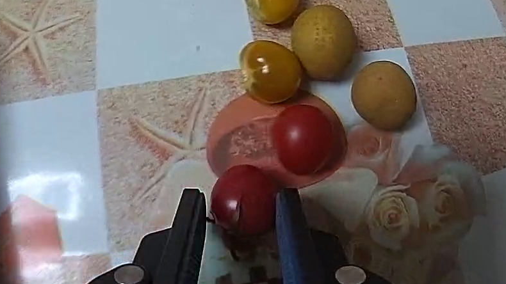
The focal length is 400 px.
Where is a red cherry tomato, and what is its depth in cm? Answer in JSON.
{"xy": [244, 191], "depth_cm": 12.6}
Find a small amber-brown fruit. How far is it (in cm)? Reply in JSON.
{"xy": [383, 96], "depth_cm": 13.5}
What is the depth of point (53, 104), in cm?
15.0
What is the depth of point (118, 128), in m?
0.148
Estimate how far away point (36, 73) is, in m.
0.155
